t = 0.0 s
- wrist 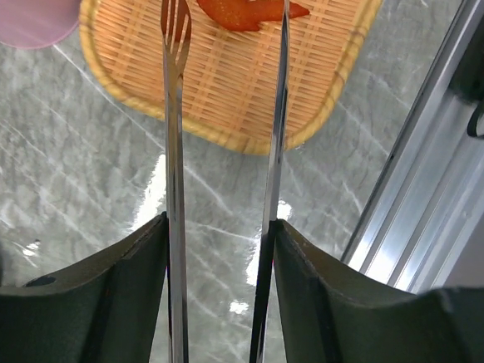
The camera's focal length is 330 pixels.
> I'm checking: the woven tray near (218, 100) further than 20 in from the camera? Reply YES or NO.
NO.
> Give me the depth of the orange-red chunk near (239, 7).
Roughly 9.4 in.
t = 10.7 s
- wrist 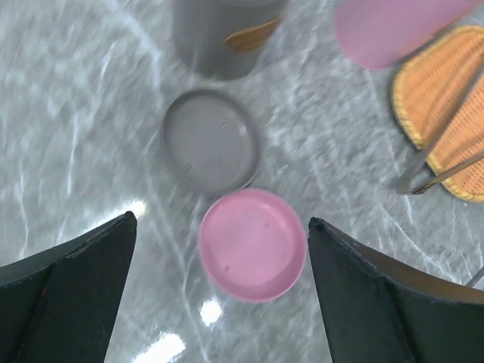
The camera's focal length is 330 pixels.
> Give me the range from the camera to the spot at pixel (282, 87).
Roughly 15.2 in.
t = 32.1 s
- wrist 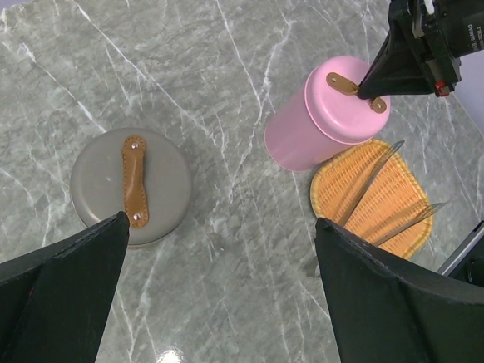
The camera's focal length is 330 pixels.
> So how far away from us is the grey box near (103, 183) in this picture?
Roughly 10.7 in.
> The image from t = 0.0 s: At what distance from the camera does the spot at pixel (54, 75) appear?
Roughly 10.2 in.
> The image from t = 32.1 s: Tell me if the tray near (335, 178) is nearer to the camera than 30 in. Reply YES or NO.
YES.
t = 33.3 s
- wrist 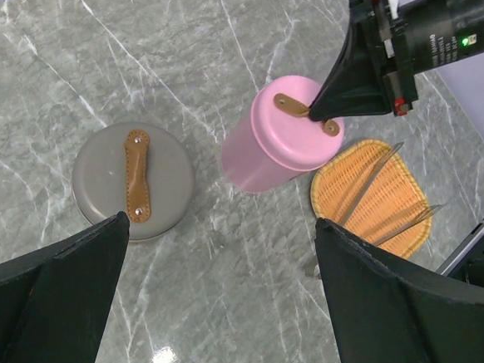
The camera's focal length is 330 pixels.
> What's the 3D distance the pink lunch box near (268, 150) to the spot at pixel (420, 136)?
Roughly 16.8 in.
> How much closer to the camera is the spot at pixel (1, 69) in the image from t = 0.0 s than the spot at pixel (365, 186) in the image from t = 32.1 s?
11.2 in.
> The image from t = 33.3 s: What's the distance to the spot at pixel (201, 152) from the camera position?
Roughly 18.9 in.
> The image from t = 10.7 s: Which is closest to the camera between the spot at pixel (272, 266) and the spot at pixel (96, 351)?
The spot at pixel (96, 351).
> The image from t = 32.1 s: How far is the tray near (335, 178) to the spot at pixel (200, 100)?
Roughly 9.7 in.
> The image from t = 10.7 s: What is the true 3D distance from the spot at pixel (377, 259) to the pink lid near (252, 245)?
Roughly 10.0 in.
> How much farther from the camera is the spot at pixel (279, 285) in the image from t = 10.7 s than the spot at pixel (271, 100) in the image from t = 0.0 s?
2.9 in.
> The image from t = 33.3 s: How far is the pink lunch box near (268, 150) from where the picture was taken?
Roughly 13.7 in.
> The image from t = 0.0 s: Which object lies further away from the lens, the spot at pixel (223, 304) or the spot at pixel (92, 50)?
The spot at pixel (223, 304).
